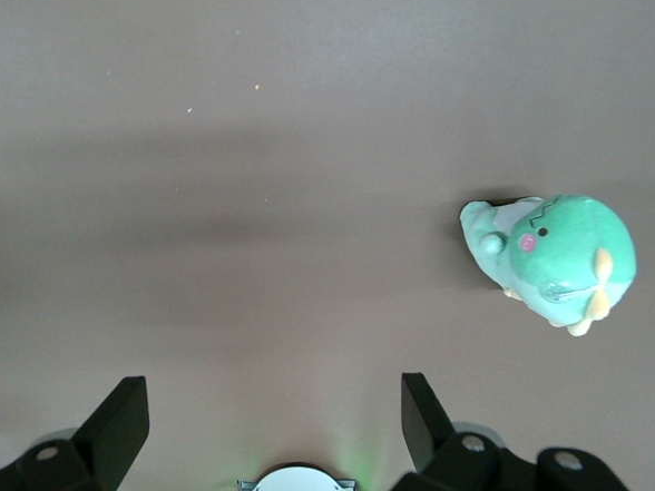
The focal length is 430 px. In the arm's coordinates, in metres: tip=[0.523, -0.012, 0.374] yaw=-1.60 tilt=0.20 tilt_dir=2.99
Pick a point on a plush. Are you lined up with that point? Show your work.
Plush: at (559, 254)
Going straight down, the gripper lands at: (298, 177)
Offset right in the image ≈ 0.233 m
Offset up in the image ≈ -0.036 m
Image right, in the arm's axes = (cos(yaw), sin(yaw)) = (cos(-1.60), sin(-1.60)) = (-0.029, -1.000)
Image up, in the arm's axes = (-sin(yaw), cos(yaw)) = (1.000, -0.029)
Move = offset right × image right + offset up × image up = 0.233 × (-0.029, -1.000) + (-0.036) × (1.000, -0.029) = (-0.043, -0.232) m
New position = tip + move = (0.523, -0.012) + (-0.043, -0.232) = (0.480, -0.244) m
Length of the move = √((-0.043)² + (-0.232)²) = 0.236 m
Lined up (within 0.02 m)? 0.236 ≥ 0.02, so no
